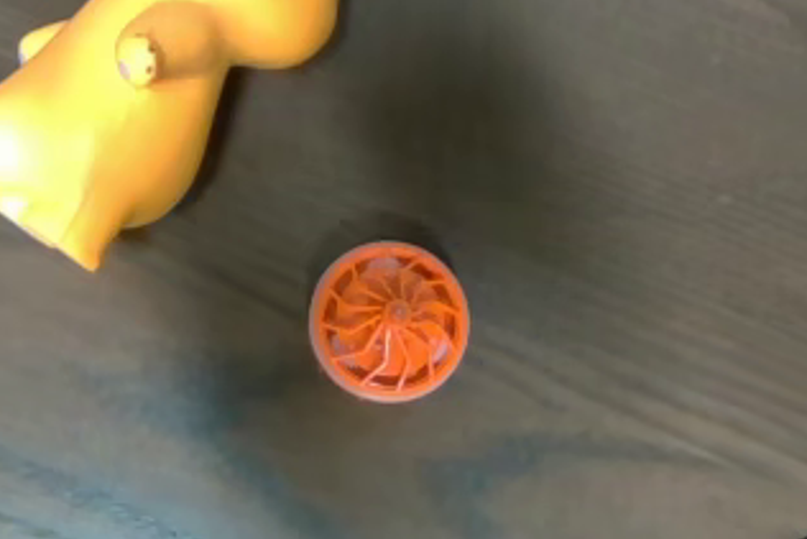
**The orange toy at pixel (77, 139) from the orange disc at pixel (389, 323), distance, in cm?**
10.5

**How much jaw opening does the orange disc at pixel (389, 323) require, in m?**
0.051

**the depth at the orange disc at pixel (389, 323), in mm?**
259

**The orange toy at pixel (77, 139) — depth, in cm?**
22.4

